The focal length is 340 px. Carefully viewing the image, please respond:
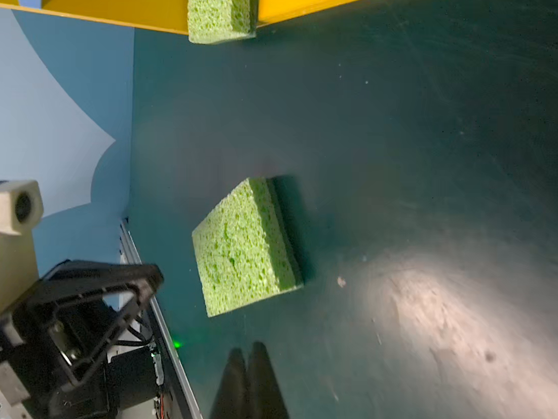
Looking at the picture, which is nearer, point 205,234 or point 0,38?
point 205,234

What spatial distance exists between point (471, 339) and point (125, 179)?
2.165ft

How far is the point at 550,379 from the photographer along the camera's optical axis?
0.126 metres

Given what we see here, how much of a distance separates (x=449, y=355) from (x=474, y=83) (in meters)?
0.099

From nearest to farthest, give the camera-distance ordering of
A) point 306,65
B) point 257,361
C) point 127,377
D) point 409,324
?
point 257,361, point 409,324, point 306,65, point 127,377

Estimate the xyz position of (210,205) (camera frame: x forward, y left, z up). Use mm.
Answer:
(322, 67, 5)

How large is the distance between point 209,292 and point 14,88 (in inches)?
19.09

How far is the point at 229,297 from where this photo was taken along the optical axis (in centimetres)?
25.9

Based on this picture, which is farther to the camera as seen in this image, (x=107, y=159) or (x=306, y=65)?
(x=107, y=159)

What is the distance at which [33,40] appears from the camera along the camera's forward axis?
1.551 feet

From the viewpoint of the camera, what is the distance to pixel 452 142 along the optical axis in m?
0.138

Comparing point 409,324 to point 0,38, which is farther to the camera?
point 0,38

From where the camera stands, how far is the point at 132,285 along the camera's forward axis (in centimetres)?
22.6

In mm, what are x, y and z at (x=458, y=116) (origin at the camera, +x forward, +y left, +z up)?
(135, -67, 33)

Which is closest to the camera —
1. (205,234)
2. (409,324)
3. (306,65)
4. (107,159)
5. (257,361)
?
(257,361)

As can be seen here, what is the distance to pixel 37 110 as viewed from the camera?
0.523m

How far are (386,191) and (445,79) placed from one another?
0.166ft

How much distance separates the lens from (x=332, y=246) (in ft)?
0.648

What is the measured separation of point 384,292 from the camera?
6.81 inches

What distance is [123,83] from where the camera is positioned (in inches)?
22.61

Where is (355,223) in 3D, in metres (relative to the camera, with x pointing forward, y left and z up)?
(0.182, -0.038, -0.006)

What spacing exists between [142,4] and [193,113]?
0.116m

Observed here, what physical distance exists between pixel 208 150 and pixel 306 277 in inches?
6.14
